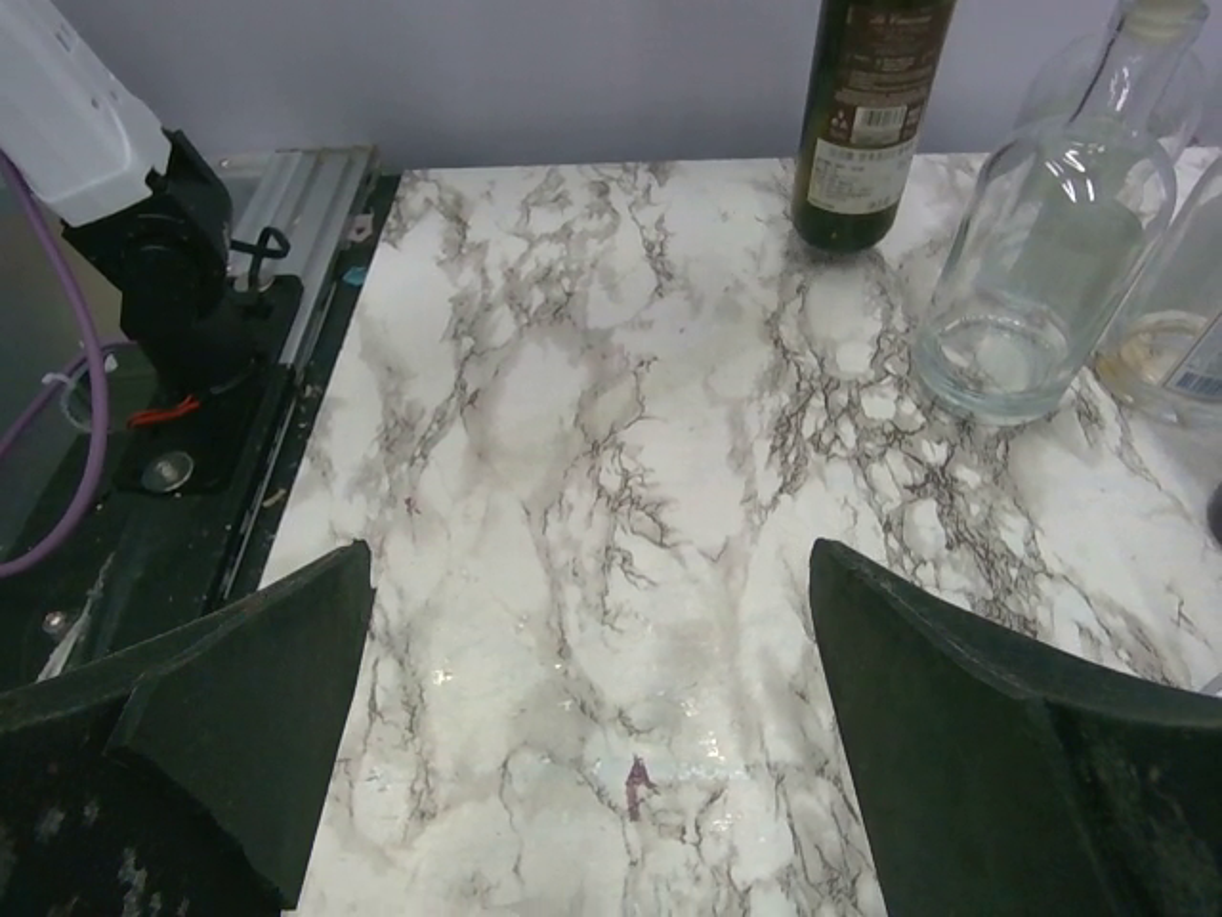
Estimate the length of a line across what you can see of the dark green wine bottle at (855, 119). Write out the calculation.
Real size ≈ 7.0 cm
Edge pixels: (804, 111), (917, 130)
Size in the image = √((917 − 804)² + (130 − 111)²) = 115 px
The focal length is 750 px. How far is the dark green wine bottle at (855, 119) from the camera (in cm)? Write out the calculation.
Distance = focal length × real size / size in the image = 750 × 7.0 / 115 = 45.7 cm
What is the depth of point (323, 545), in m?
0.423
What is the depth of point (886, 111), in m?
0.442
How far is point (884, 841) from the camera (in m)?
0.107
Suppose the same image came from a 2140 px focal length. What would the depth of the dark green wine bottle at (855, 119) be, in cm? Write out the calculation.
Distance = focal length × real size / size in the image = 2140 × 7.0 / 115 = 130.3 cm
